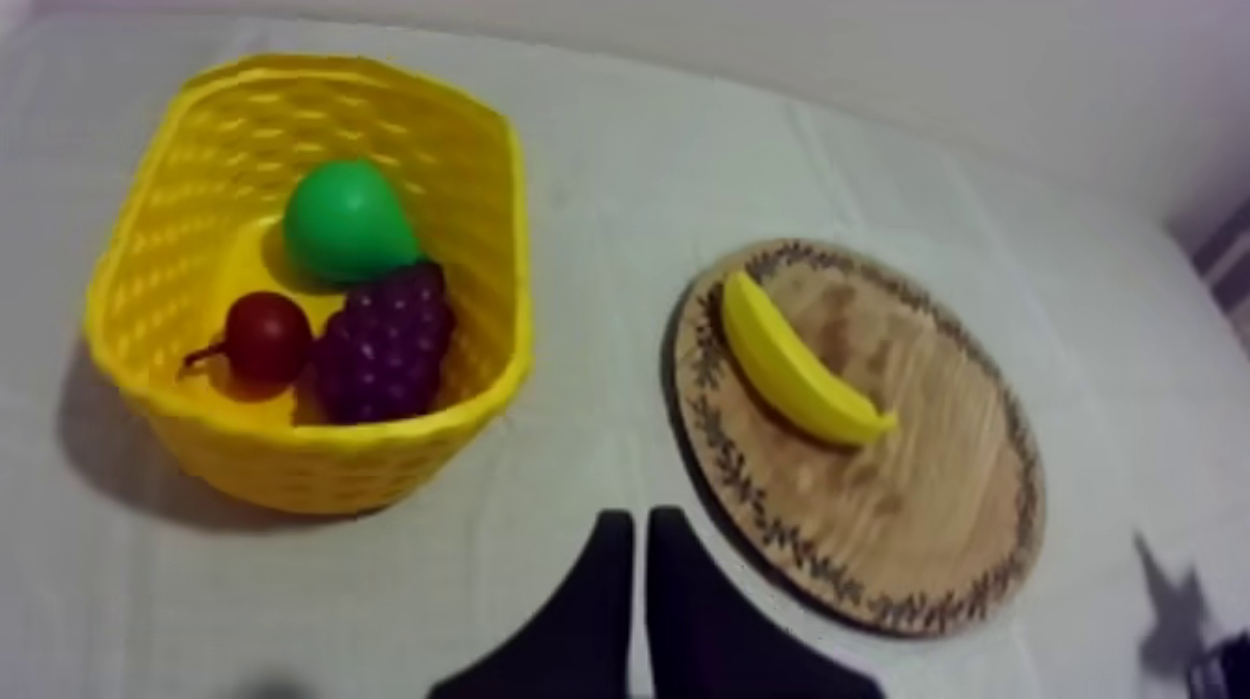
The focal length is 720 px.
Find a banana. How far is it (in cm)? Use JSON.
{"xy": [798, 367], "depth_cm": 41.7}
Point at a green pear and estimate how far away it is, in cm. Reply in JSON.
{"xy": [348, 220], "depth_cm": 36.2}
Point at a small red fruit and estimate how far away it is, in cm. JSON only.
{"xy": [266, 339], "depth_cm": 32.0}
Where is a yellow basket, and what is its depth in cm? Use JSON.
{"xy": [166, 400], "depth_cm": 23.1}
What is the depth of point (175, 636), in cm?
27.4
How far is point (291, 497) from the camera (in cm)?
29.3
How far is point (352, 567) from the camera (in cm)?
32.1
